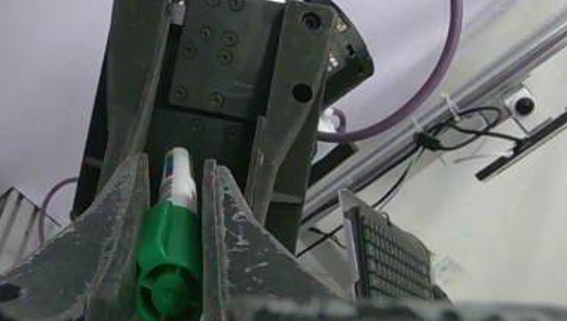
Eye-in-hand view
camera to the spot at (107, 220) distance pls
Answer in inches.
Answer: Approx. 4.1 inches
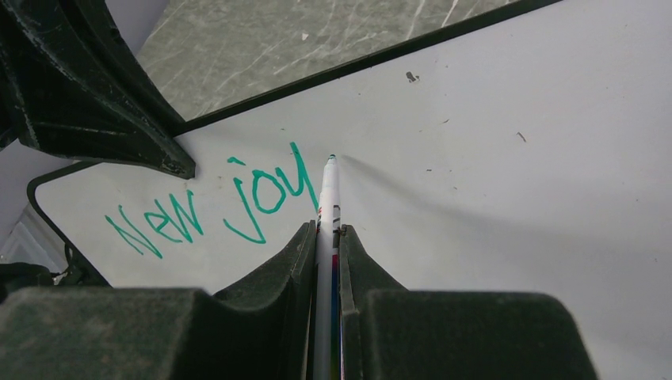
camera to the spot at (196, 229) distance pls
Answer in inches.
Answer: Approx. 9.6 inches
